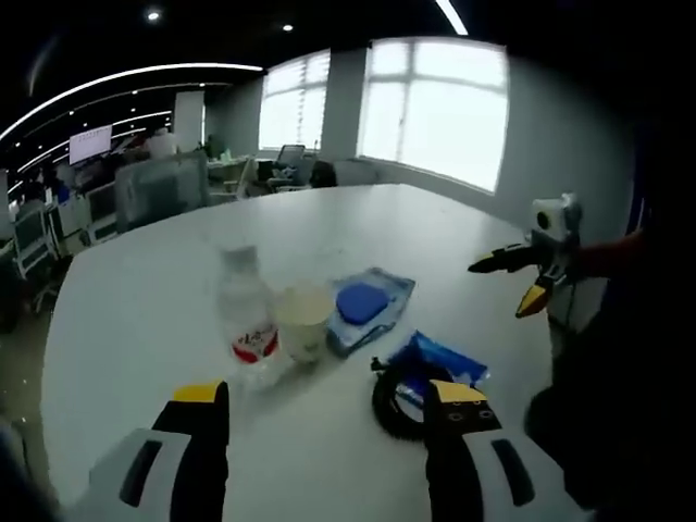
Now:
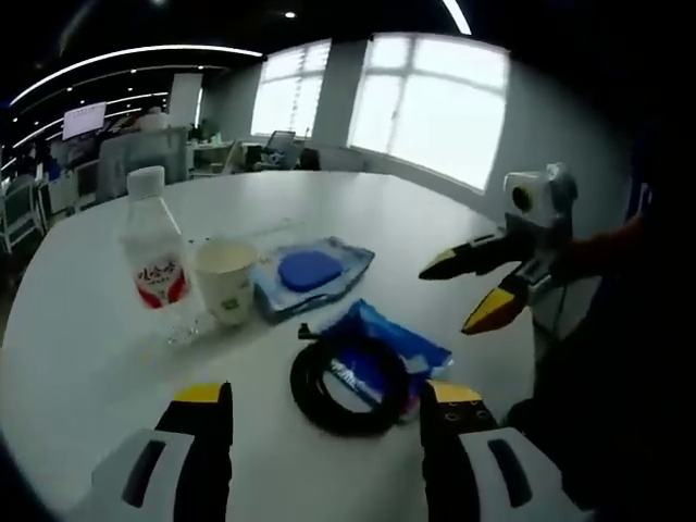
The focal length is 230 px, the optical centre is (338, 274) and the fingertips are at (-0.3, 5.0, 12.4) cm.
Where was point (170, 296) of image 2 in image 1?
[265, 351]
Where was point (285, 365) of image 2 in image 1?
[362, 394]
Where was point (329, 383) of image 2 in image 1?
[399, 404]
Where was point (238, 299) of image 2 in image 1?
[318, 342]
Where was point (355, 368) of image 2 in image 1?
[416, 388]
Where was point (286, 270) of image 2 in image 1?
[343, 305]
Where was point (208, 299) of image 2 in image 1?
[287, 343]
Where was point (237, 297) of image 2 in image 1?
[318, 340]
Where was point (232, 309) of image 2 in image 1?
[311, 350]
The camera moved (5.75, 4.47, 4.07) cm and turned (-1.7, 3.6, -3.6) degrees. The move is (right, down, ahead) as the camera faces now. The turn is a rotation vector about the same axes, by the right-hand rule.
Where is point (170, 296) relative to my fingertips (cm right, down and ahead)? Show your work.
In image 1: (265, 351)
Lens distortion: too large to triangulate
Depth by eye ≈ 16.2 cm
Right of the camera ≈ -14.8 cm
Down from the camera ≈ 1.9 cm
Offset = (right, down, depth) - fingertips = (-14.8, 1.9, 16.2) - (-0.3, 5.0, 12.4) = (-14.5, -3.1, 3.8) cm
Is that point where the fingertips would close? no
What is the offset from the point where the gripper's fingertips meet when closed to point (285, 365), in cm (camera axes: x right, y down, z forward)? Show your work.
In image 1: (362, 394)
Lens distortion: too large to triangulate
Depth by eye ≈ 21.7 cm
Right of the camera ≈ -5.4 cm
Down from the camera ≈ 9.3 cm
Offset = (right, down, depth) - fingertips = (-5.4, 9.3, 21.7) - (-0.3, 5.0, 12.4) = (-5.1, 4.3, 9.3) cm
Is that point where the fingertips would close? no
